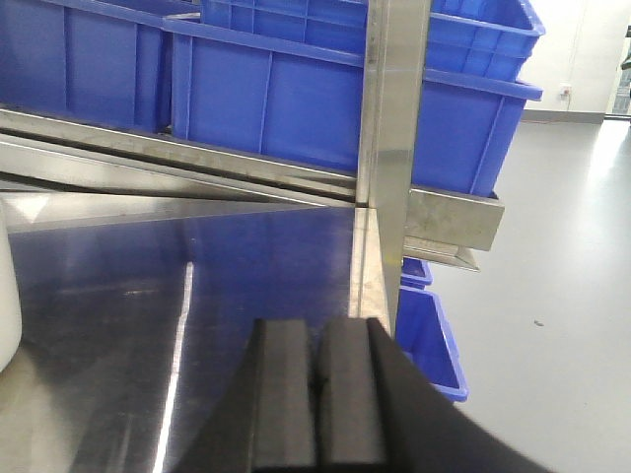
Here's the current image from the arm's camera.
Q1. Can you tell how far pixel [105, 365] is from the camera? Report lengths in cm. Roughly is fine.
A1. Roughly 30 cm.

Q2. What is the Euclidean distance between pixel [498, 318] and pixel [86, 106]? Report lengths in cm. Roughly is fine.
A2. Roughly 173 cm.

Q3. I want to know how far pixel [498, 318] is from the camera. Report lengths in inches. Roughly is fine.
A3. Roughly 77 in.

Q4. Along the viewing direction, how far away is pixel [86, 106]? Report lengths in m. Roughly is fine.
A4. Roughly 0.69 m.

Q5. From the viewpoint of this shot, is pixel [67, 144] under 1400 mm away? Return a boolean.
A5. True

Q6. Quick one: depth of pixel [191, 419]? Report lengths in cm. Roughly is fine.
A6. Roughly 28 cm.

